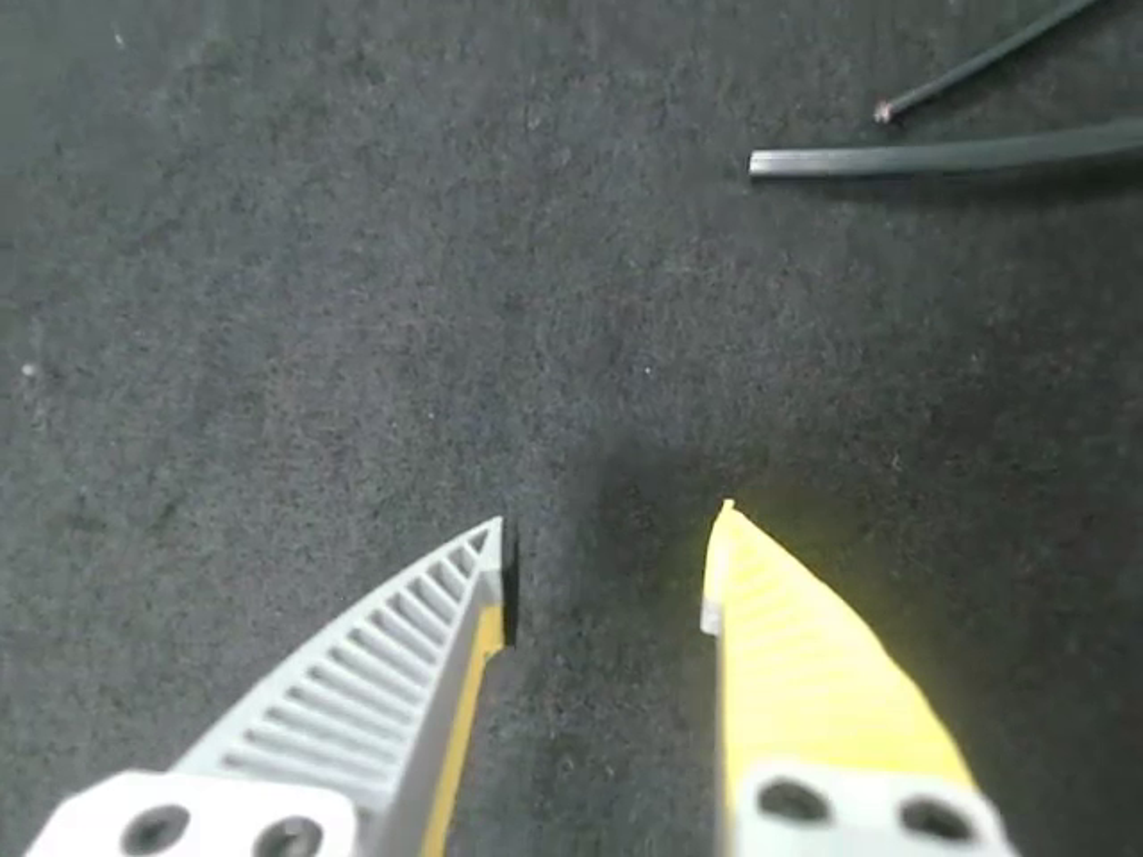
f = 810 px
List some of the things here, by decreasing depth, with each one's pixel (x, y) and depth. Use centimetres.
1. black cable: [884, 111]; 14.0 cm
2. black cable: [1122, 138]; 13.9 cm

